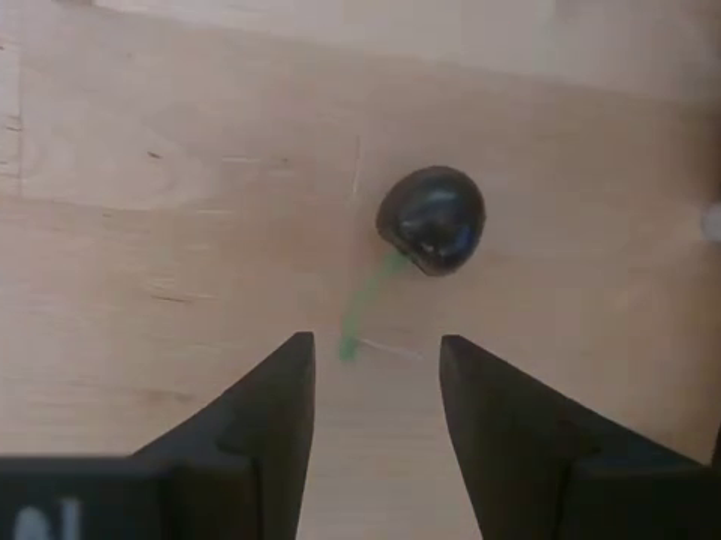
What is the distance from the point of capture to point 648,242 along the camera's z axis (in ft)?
0.467

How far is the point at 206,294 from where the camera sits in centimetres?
12.6

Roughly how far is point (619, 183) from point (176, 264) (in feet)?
0.404

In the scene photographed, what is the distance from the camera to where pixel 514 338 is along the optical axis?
0.460ft

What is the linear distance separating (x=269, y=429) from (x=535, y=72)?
4.61 inches

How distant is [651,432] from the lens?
150 mm

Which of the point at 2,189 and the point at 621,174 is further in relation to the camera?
the point at 621,174

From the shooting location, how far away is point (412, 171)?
0.426 ft

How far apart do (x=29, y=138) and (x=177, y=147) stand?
3.6cm

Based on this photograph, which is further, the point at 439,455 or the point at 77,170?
the point at 439,455

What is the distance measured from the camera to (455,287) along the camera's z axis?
13.6 cm

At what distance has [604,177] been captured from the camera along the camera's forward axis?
5.43 inches

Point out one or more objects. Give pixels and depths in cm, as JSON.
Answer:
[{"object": "dark cherry", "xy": [431, 221], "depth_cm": 11.6}]

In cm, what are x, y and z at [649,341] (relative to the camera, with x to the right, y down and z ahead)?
(8.5, 2.1, 14.7)

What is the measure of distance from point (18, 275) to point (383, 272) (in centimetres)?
9.4

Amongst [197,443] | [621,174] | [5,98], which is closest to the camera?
[197,443]

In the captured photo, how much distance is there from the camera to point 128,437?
0.420ft

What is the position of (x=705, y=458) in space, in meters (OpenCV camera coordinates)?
(0.106, 0.058, 0.154)
